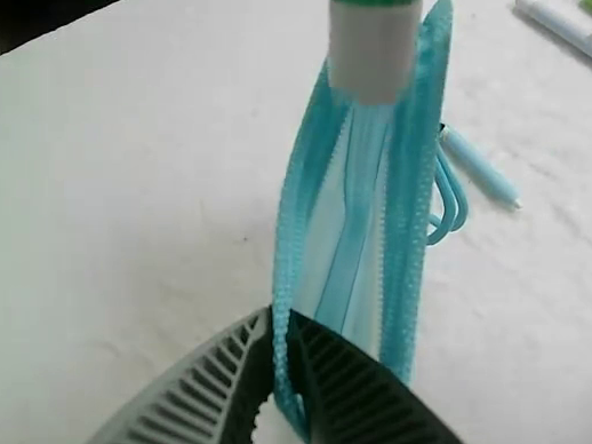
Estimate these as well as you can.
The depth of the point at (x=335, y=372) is 10cm.
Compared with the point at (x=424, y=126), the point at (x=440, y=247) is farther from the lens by 16cm.
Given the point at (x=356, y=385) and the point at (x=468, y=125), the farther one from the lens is the point at (x=468, y=125).
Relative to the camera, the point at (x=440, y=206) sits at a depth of 30cm.
